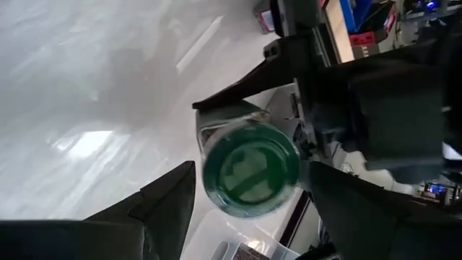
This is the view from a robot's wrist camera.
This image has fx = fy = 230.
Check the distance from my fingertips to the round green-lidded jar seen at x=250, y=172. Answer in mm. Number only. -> 2
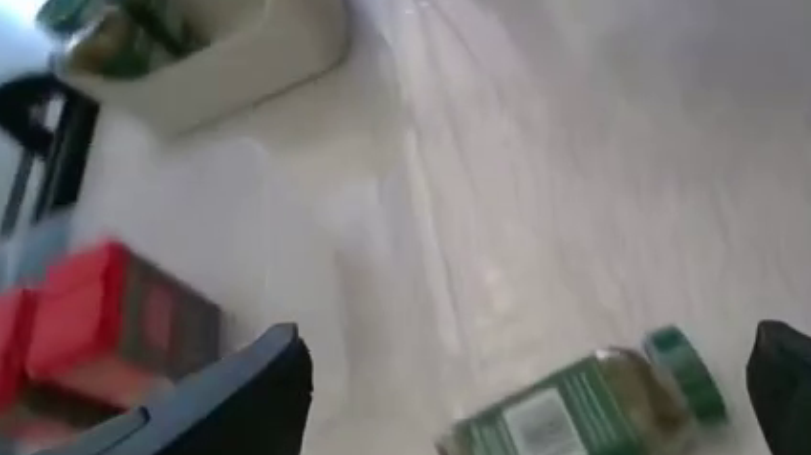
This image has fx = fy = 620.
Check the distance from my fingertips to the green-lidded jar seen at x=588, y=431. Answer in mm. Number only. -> 130
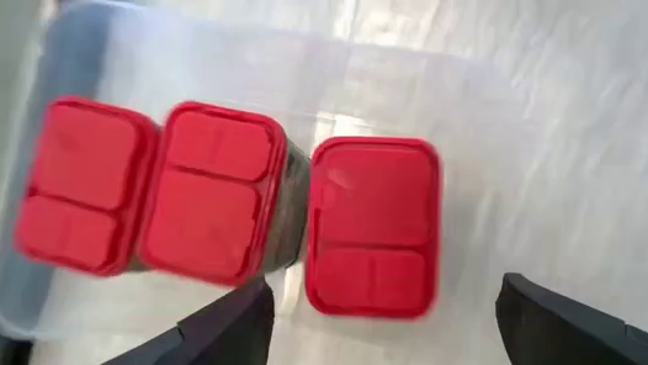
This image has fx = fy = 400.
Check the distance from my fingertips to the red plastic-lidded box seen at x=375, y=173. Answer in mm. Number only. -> 50
